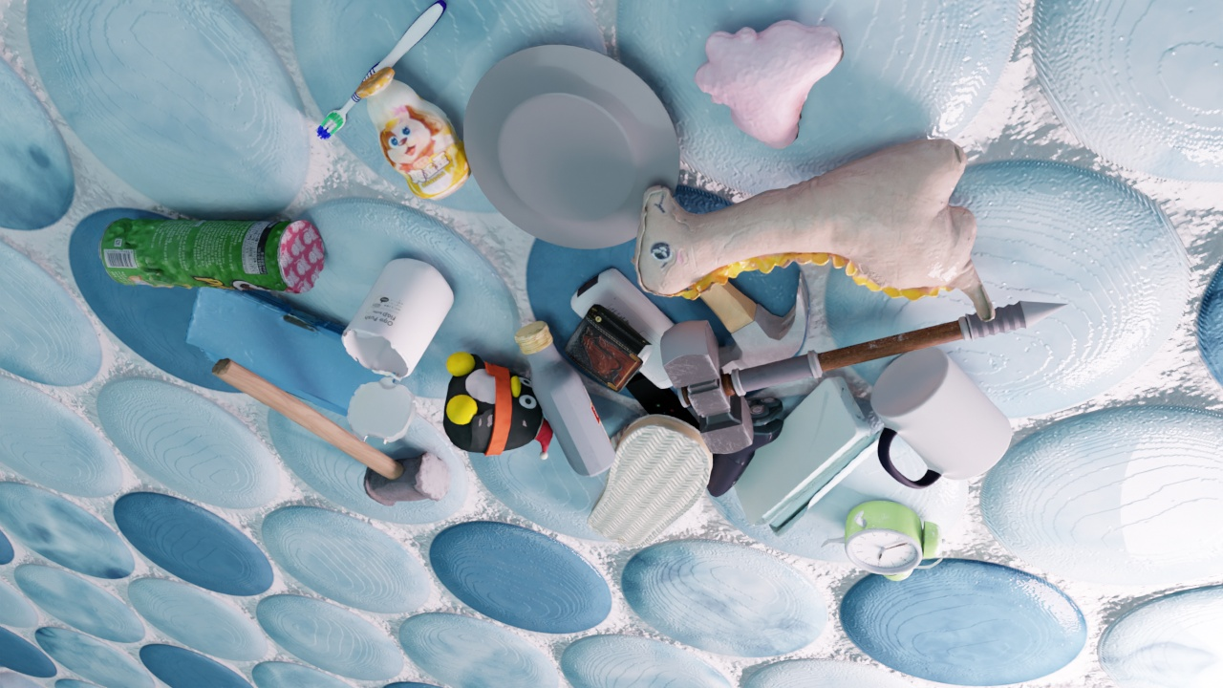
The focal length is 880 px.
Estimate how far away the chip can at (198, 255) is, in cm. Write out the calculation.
Edges: (99, 253), (325, 258)
True size across the view ≈ 22.8 cm
Size in the image = √((325 − 99)² + (258 − 253)²) = 226 px
Distance = focal length × true size ÷ size in the image = 880 × 22.8 ÷ 226 = 88.8 cm
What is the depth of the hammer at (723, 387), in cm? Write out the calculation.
Edges: (669, 334), (1062, 305)
True size across the view ≈ 33.7 cm
Size in the image = √((1062 − 669)² + (334 − 305)²) = 394 px
Distance = focal length × true size ÷ size in the image = 880 × 33.7 ÷ 394 = 75.3 cm
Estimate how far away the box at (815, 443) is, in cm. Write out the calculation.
Edges: (856, 401), (747, 520)
True size across the view ≈ 16.3 cm
Size in the image = √((856 − 747)² + (520 − 401)²) = 161 px
Distance = focal length × true size ÷ size in the image = 880 × 16.3 ÷ 161 = 89.1 cm
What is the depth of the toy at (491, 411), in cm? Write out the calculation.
Edges: (443, 426), (551, 426)
True size across the view ≈ 11.4 cm
Size in the image = 551 − 443 = 108 px
Distance = focal length × true size ÷ size in the image = 880 × 11.4 ÷ 108 = 92.9 cm
